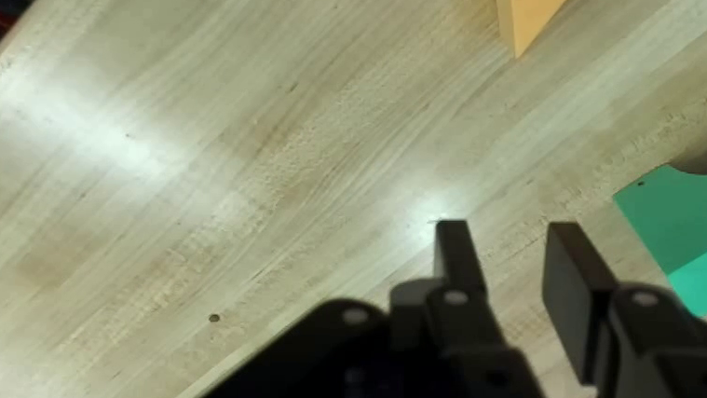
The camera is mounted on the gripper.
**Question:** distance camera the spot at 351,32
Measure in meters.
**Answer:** 0.331 m

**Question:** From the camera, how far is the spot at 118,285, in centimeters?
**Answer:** 40.6 cm

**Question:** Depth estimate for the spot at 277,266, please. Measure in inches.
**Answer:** 15.8 in

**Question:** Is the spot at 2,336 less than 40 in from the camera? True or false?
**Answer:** True

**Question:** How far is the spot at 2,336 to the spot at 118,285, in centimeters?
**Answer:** 8.3 cm

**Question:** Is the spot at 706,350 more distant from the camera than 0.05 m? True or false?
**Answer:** True

